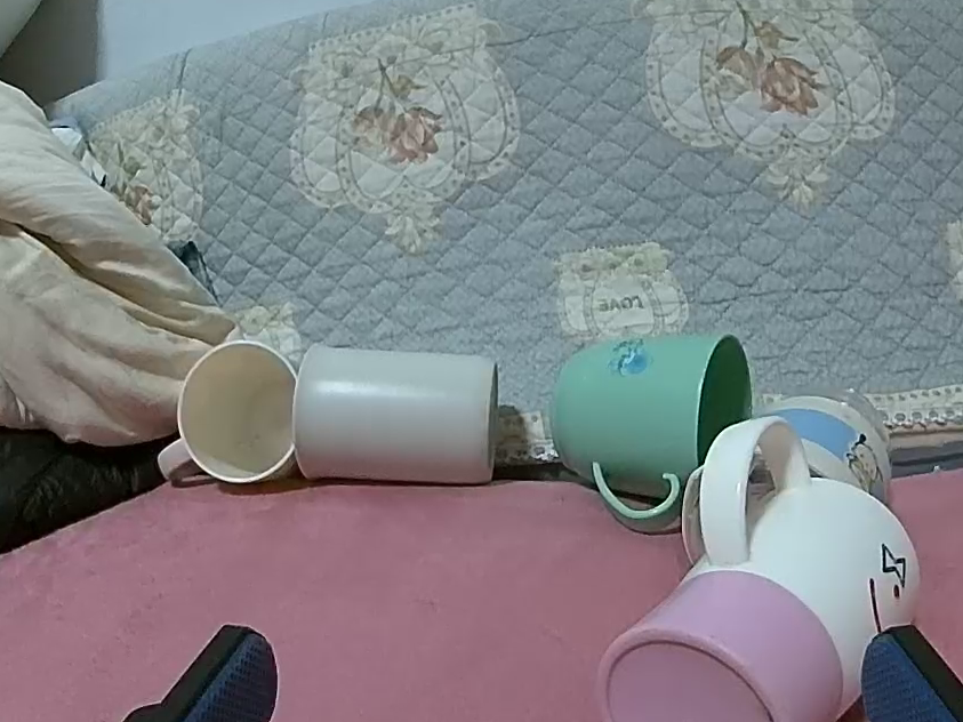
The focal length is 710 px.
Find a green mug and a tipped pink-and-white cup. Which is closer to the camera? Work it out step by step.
Green mug: pixel (648, 406), depth ≈ 34.1 cm
Tipped pink-and-white cup: pixel (762, 623), depth ≈ 17.5 cm
Comparison: 17.5 < 34.1
Answer: tipped pink-and-white cup
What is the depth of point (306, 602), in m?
0.276
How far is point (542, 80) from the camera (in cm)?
49.1
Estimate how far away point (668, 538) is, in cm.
33.4
